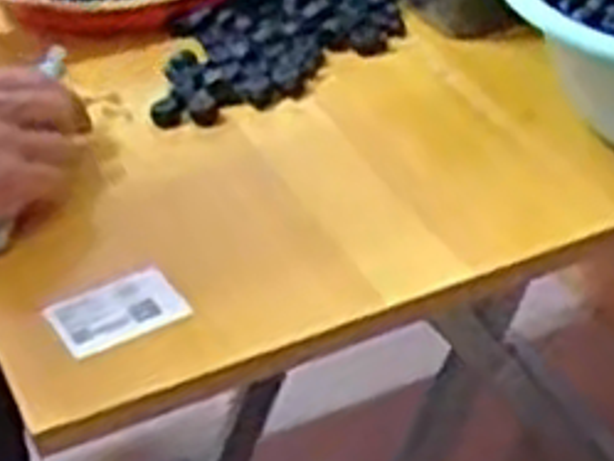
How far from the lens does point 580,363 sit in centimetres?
166.7

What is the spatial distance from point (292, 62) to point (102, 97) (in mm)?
116

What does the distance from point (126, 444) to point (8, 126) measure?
0.52 m

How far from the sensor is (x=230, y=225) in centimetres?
86.6

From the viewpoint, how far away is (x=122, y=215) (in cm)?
88.5

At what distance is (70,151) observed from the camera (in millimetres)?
890

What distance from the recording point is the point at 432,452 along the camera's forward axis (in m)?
1.11

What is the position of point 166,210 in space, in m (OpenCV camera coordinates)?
(-0.075, -0.011, 0.883)

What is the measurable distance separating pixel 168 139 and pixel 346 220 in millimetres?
140

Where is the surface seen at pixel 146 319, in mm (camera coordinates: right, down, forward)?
(-76, 42, 786)

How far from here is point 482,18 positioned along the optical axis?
991mm

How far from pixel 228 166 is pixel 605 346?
829 millimetres

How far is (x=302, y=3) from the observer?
3.479 feet

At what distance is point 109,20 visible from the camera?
1056mm

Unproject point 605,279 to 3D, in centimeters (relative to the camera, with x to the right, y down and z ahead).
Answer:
(29.9, 5.0, 159.7)

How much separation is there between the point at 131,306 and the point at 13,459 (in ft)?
1.41

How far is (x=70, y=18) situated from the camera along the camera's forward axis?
1.07 metres
